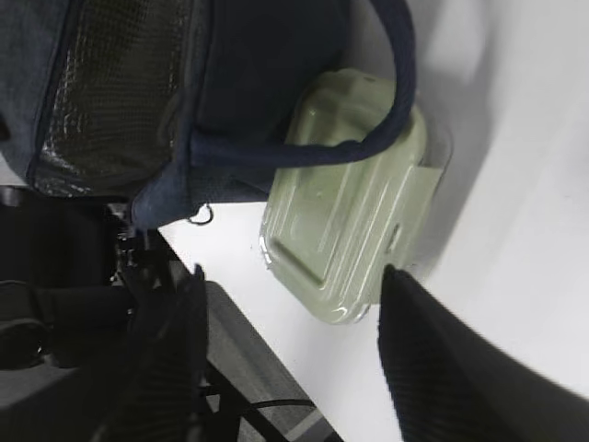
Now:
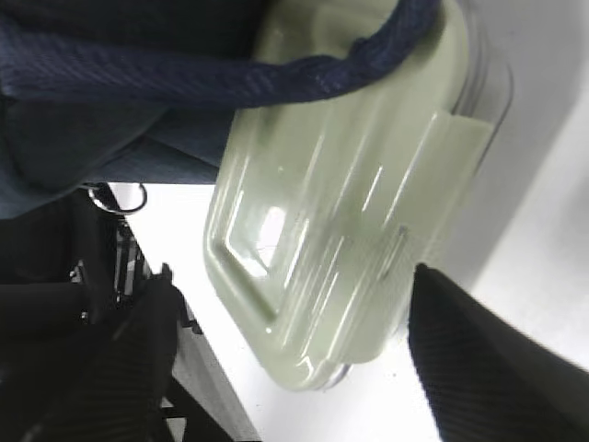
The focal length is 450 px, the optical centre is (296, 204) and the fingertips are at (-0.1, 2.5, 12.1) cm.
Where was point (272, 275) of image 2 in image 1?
[318, 257]
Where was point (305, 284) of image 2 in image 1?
[341, 261]
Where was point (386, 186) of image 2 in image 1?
[386, 203]
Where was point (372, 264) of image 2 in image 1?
[380, 246]
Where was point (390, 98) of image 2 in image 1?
[386, 158]
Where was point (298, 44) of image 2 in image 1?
[326, 120]
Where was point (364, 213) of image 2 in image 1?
[375, 218]
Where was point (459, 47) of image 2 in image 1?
[421, 134]
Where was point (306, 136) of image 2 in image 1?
[335, 175]
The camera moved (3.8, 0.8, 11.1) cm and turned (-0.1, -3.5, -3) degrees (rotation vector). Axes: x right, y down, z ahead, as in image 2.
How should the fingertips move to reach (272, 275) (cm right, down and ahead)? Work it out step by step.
Match in image 1: (318, 257)
Lens distortion: small
Corrected for the turn = (318, 257) rotated by (0.1, 3.5, 3) degrees = (343, 258)
Shift in x = 343 − 272 = 71 px
Pixels from centre = 343 − 296 = 47 px
Depth = (focal length × move right − pixels from centre × move ahead) ÷ shift = (450 × 3.8 − 47 × 11.1) ÷ 71 = (1710 − 521.7) ÷ 71 = 1188.3 ÷ 71 = 16.7 cm
Right of the camera = (x − centre x) × depth ÷ focal length = (272 − 296) × 16.7 ÷ 450 = -0.9 cm
Down from the camera = (y − centre y) × depth ÷ focal length = (275 − 204) × 16.7 ÷ 450 = 2.6 cm
From the fingertips = (right, down, depth) − fingertips = (-0.9, 2.6, 16.7) − (-0.1, 2.5, 12.1) = (-0.8, 0.1, 4.6) cm
Would the fingertips close on that exact spot? no
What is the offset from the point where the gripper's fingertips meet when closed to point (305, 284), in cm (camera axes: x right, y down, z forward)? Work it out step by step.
Match in image 1: (341, 261)
Lens distortion: small
Corrected for the turn = (341, 261) rotated by (0.1, 3.5, 3) degrees = (366, 264)
Shift in x = 366 − 305 = 61 px
Pixels from centre = 366 − 296 = 70 px
Depth = (focal length × move right − pixels from centre × move ahead) ÷ shift = (450 × 3.8 − 70 × 11.1) ÷ 61 = (1710 − 777) ÷ 61 = 933 ÷ 61 = 15.3 cm
Right of the camera = (x − centre x) × depth ÷ focal length = (305 − 296) × 15.3 ÷ 450 = 0.3 cm
Down from the camera = (y − centre y) × depth ÷ focal length = (284 − 204) × 15.3 ÷ 450 = 2.7 cm
From the fingertips = (right, down, depth) − fingertips = (0.3, 2.7, 15.3) − (-0.1, 2.5, 12.1) = (0.4, 0.2, 3.2) cm
Would the fingertips close on that exact spot? no
